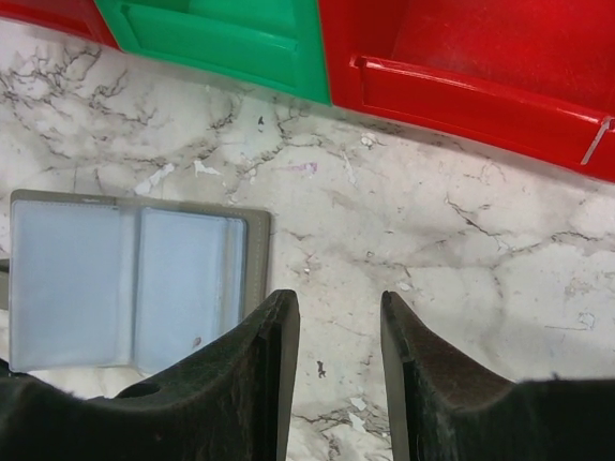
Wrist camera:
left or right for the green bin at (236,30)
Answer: left
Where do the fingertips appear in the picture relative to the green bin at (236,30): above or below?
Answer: below
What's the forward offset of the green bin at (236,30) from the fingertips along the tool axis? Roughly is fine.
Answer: roughly 12 centimetres
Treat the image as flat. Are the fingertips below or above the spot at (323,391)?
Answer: above
